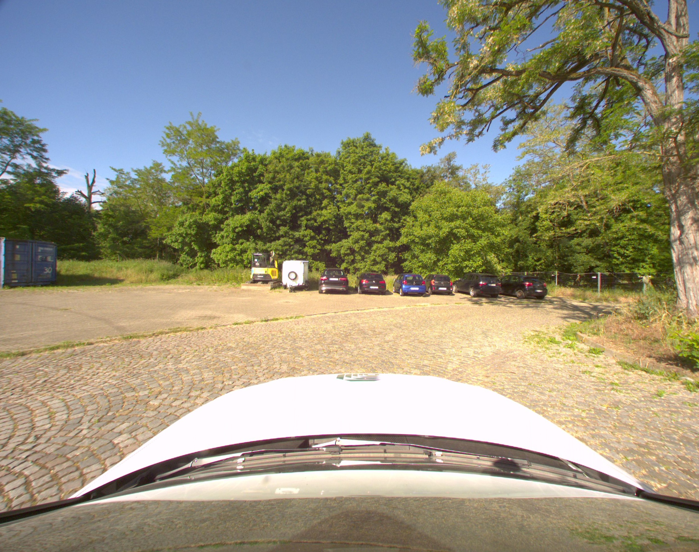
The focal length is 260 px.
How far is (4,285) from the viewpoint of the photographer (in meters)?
13.5

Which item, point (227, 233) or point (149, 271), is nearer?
point (149, 271)

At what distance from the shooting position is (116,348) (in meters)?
4.89

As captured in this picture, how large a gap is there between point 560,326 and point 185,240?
3141 centimetres

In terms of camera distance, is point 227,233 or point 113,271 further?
point 227,233

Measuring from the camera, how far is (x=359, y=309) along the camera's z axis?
1071 centimetres

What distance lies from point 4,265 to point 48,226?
16703 mm

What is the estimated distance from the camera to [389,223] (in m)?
29.3

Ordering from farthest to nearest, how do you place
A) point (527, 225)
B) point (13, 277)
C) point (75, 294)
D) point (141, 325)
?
1. point (527, 225)
2. point (13, 277)
3. point (75, 294)
4. point (141, 325)

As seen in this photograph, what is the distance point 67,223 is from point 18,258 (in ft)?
56.1

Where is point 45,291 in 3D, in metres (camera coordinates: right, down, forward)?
(-15.02, 0.80, 12.73)

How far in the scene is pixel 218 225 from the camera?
28.8m

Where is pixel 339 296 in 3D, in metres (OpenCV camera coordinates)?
(-0.85, 1.24, 14.92)

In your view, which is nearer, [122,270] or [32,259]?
[32,259]

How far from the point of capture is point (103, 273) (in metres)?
18.8

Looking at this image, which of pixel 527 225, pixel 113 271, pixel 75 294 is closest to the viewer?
pixel 75 294

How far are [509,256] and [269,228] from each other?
33.5 metres

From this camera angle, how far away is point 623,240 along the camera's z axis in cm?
1909

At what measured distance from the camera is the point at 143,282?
1862 cm

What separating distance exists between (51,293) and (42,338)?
10106mm

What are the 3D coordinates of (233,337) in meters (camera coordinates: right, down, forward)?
(-2.67, 1.36, 5.78)

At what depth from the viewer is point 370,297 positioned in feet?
49.8

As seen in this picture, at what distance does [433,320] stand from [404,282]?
8416 millimetres
